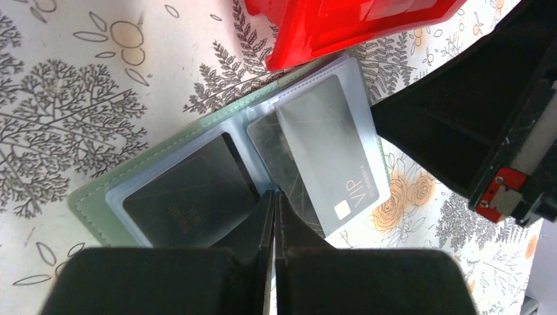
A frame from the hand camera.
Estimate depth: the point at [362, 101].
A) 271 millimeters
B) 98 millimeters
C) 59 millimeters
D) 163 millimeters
D) 163 millimeters
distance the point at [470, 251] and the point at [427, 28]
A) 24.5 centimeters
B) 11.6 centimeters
A) 24.5 centimeters
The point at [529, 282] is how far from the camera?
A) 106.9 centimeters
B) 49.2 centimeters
B) 49.2 centimeters
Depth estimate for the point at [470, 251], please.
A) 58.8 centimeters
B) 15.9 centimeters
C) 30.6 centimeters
C) 30.6 centimeters
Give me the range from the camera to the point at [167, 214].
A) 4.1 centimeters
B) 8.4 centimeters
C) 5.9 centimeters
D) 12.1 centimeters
D) 12.1 centimeters
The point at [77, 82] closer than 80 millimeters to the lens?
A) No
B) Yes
A) No
